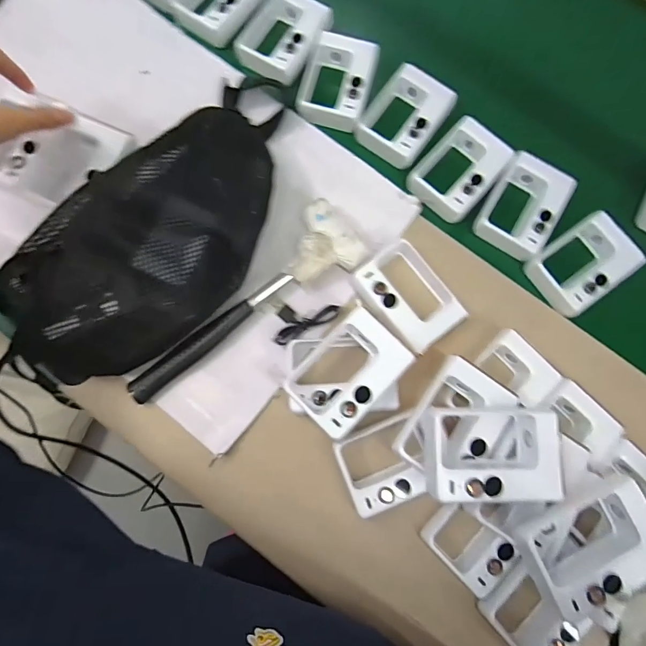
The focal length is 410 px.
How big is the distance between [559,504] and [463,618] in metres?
0.13

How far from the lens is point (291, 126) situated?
419 millimetres

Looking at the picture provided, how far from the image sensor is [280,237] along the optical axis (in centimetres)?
39.9

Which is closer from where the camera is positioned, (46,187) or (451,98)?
(46,187)

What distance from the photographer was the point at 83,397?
36.0 cm

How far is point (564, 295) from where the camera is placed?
0.39 m

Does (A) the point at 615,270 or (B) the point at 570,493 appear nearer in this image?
(B) the point at 570,493

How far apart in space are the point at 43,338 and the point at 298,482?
0.24m

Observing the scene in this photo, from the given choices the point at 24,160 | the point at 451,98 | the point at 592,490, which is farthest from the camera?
the point at 451,98

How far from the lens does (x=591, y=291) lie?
38.7 centimetres

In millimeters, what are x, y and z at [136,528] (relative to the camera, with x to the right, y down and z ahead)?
(-258, 286, 564)

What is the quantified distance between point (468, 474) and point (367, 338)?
0.411 ft

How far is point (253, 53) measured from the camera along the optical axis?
0.43m

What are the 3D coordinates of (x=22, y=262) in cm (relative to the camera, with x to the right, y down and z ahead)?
(-23.7, -4.7, 32.1)

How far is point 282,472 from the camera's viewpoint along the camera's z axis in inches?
13.92

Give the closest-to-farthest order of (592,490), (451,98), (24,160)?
1. (592,490)
2. (24,160)
3. (451,98)

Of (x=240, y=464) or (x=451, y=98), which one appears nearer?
(x=240, y=464)

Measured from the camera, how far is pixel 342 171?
1.389 ft

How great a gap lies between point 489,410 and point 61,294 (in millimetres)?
358

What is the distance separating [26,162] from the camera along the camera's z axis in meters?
0.38

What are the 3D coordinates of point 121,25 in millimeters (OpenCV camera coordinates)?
(-220, -324, 443)

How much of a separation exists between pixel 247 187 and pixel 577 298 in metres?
0.33

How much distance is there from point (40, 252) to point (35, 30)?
29.7cm
